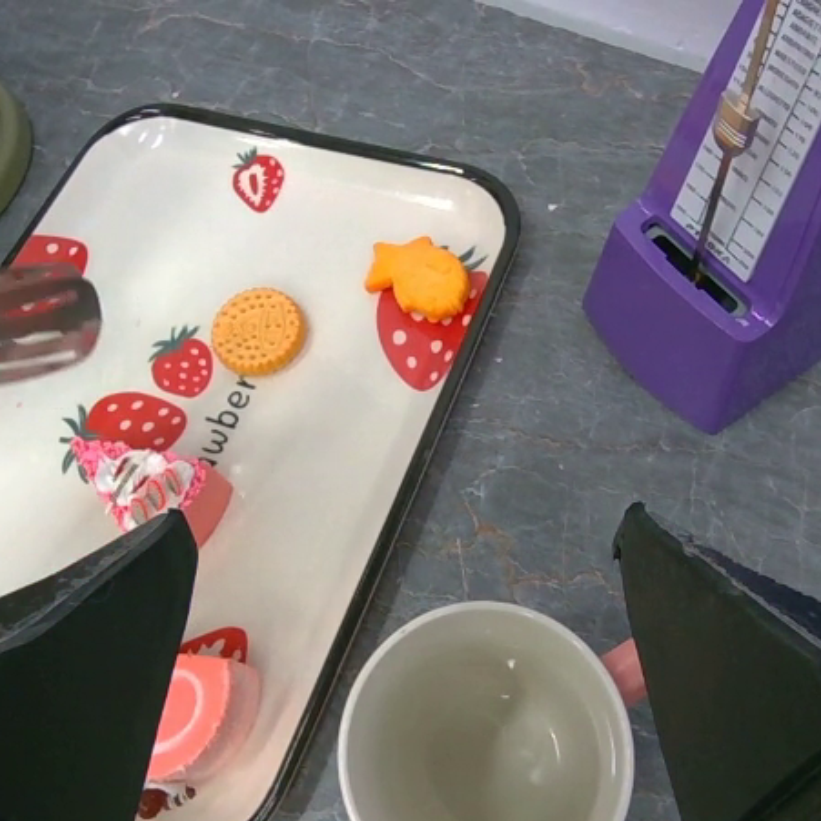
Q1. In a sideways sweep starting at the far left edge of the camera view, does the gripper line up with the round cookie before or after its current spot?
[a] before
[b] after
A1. a

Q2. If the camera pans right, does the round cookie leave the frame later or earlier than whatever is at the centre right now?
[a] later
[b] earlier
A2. b

